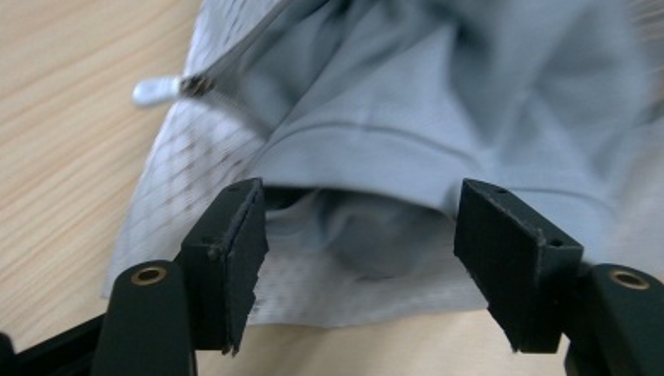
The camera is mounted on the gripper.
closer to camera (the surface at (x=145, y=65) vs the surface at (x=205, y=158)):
The surface at (x=205, y=158)
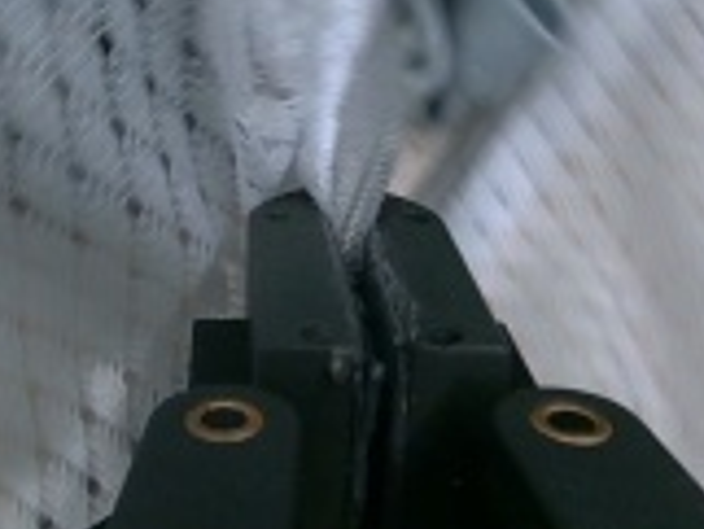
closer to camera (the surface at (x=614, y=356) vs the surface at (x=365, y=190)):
The surface at (x=365, y=190)
